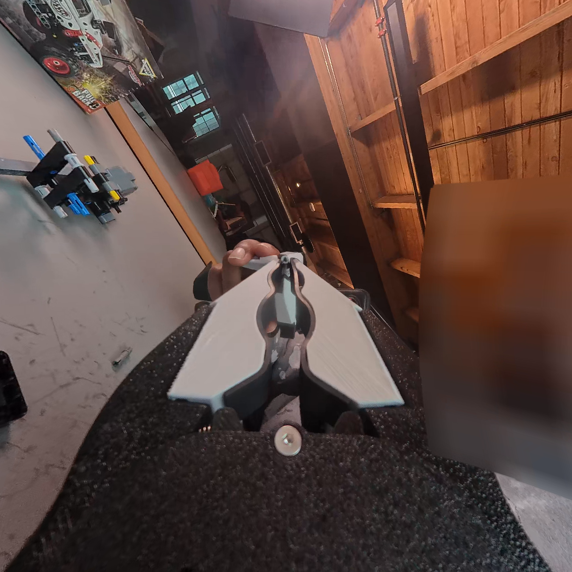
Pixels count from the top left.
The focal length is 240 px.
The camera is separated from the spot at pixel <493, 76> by 208.2 cm.
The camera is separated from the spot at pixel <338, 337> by 8.3 cm.
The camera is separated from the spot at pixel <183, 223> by 64.9 cm.
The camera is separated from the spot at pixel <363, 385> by 6.8 cm.
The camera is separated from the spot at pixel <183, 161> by 331.4 cm.
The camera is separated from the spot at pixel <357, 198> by 412.9 cm.
